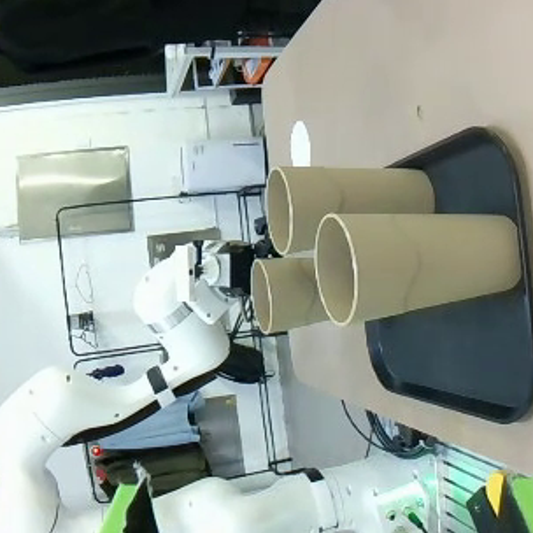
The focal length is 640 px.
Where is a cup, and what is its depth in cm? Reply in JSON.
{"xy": [304, 195], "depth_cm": 57.1}
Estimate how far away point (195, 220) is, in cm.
433.5
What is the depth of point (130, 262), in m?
4.20
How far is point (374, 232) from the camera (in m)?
0.46
